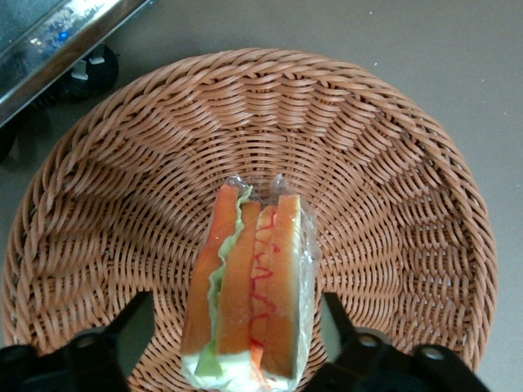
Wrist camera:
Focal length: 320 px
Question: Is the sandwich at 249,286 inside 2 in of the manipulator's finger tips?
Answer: yes

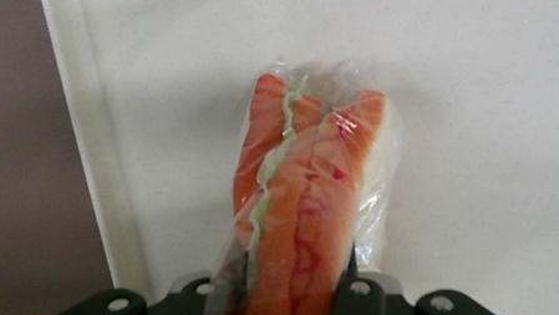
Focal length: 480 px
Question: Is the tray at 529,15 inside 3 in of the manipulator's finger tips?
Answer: no

